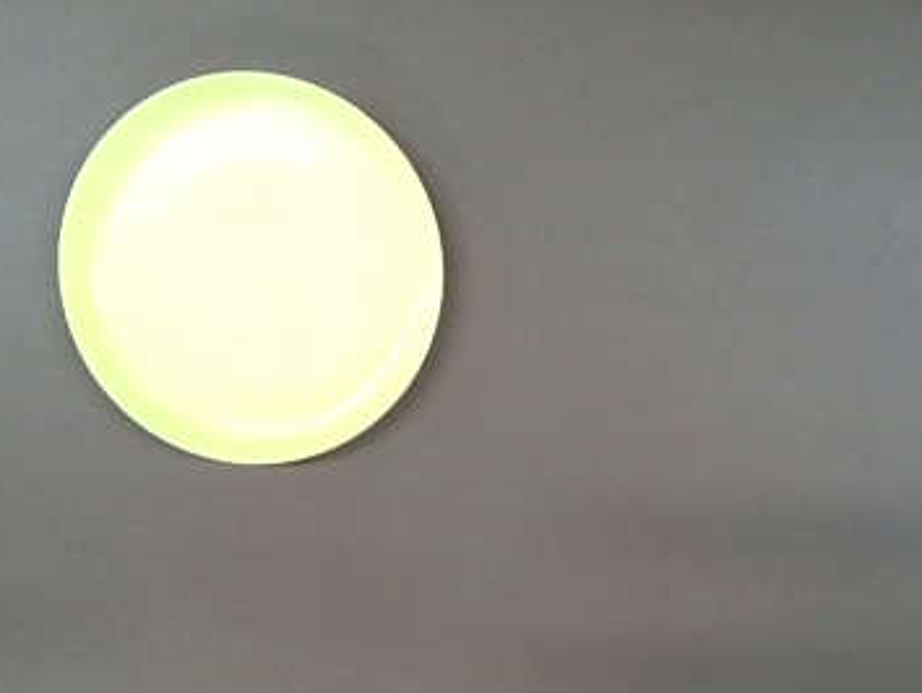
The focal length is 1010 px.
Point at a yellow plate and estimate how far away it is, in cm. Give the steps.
Pixel: (251, 235)
Edge pixels: (250, 74), (250, 462)
Span in the image = 462 − 74 = 388 px
True span ≈ 18.6 cm
Depth = focal length × true span ÷ span in the image = 1010 × 18.6 ÷ 388 = 48.4 cm
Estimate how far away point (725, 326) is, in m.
0.510
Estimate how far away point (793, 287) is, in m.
0.506
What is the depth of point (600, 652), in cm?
54.1
